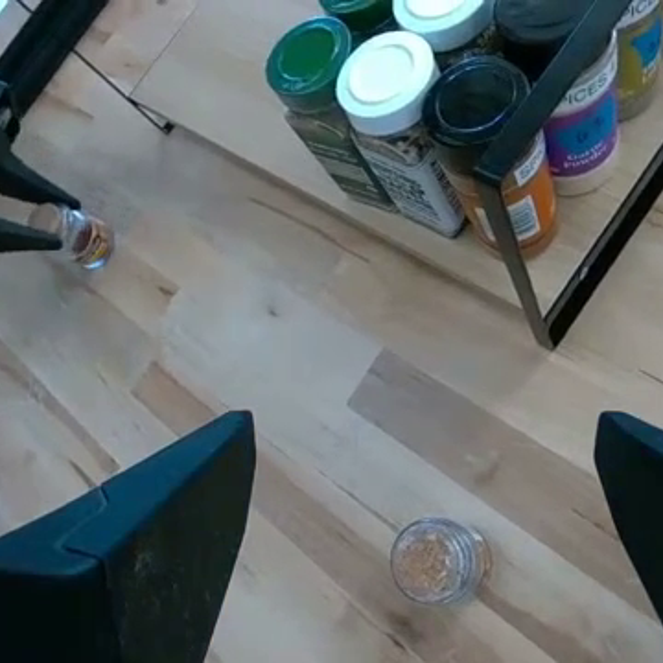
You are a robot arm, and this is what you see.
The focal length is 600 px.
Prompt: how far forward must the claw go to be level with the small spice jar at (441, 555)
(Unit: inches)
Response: 4.9 in.

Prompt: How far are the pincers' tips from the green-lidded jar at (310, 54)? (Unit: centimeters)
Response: 22.7 cm.

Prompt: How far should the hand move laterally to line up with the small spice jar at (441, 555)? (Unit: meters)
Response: Right 0.020 m.

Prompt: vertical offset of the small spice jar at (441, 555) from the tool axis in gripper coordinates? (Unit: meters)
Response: Down 0.135 m.

